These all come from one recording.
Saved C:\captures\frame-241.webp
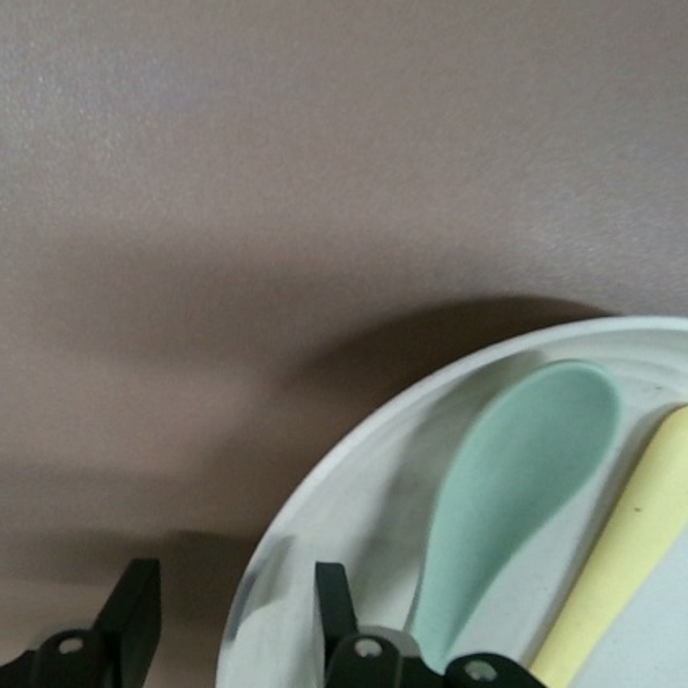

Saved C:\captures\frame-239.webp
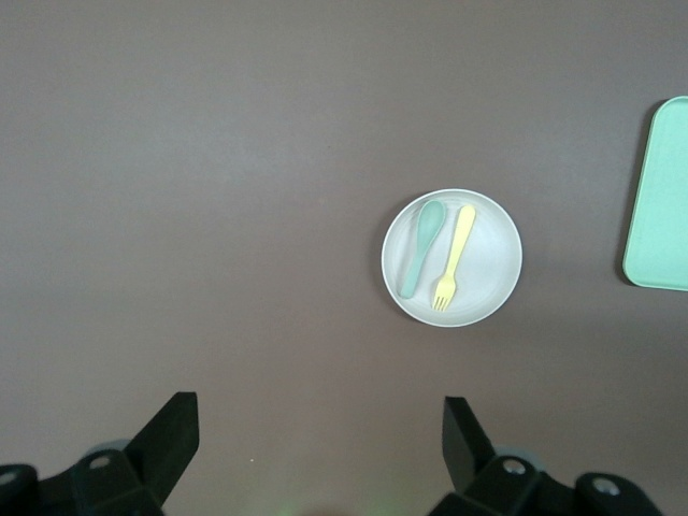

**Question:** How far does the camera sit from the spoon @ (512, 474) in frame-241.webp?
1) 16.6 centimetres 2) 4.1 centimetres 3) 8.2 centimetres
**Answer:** 1

